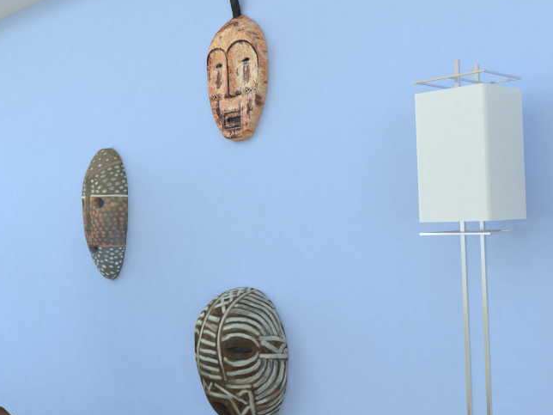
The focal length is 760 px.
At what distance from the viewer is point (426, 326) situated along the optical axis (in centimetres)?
209

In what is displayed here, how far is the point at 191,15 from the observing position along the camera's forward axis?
2.73 metres

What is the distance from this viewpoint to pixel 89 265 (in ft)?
10.5

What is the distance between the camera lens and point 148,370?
2936 millimetres

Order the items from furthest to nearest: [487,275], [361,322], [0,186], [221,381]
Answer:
1. [0,186]
2. [221,381]
3. [361,322]
4. [487,275]

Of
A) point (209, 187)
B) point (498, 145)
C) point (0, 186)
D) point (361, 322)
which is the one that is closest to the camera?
point (498, 145)

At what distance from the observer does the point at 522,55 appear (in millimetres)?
1895

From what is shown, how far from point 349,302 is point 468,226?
45 centimetres

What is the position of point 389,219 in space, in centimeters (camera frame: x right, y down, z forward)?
(32, 3, 216)

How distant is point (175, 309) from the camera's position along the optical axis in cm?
281

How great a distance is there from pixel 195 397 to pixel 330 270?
0.80 meters

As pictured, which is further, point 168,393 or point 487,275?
point 168,393

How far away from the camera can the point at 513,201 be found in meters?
1.77

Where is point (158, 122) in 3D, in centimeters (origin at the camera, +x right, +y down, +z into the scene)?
(-45, -32, 286)

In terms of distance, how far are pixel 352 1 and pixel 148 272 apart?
1304 mm

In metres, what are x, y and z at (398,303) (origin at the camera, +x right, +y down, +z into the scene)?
(0.34, 0.27, 2.15)

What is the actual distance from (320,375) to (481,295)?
1.99ft

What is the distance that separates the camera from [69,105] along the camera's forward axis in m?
3.28

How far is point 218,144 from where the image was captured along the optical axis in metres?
2.64

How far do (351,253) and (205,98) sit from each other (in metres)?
0.82

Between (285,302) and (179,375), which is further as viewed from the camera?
(179,375)

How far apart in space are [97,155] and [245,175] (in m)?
0.81

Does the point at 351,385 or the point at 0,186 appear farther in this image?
the point at 0,186
